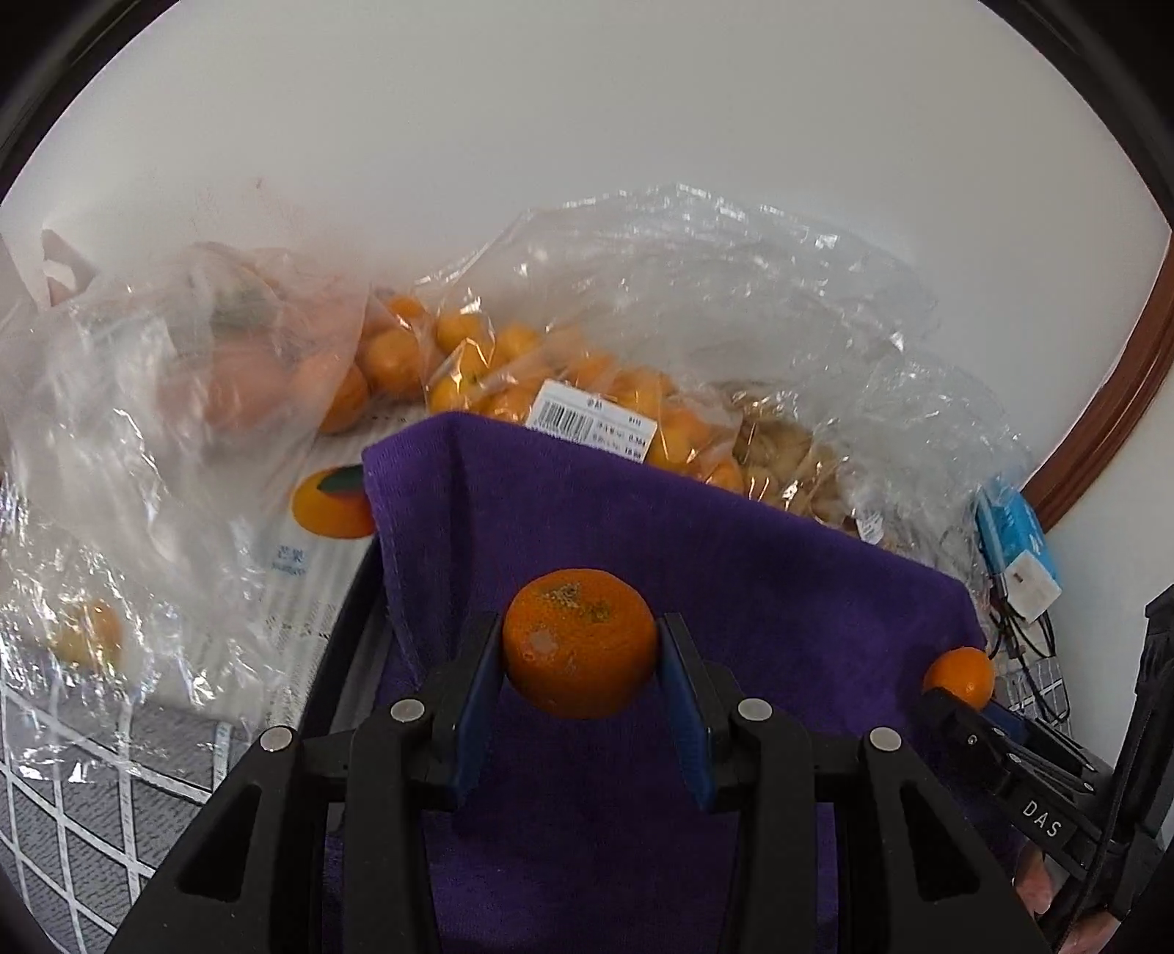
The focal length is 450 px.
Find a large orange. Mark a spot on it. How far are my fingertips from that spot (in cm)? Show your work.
Where the fingertips would meet: pixel (579, 627), depth ≈ 13.1 cm
Large orange: pixel (577, 634), depth ≈ 10.1 cm
Forward = object depth − fingertip depth = 10.1 − 13.1 = -3.0 cm
Right of the fingertips ≈ 0.0 cm
Down from the fingertips ≈ -0.6 cm
Straight-line distance = √(forward² + right² + down²) = √((-3.0)² + 0.0² + (-0.6)²) = 3.1 cm
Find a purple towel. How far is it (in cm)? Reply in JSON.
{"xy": [580, 842], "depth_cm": 11.5}
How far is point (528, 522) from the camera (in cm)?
17.9
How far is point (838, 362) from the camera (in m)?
0.24
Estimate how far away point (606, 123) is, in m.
0.18
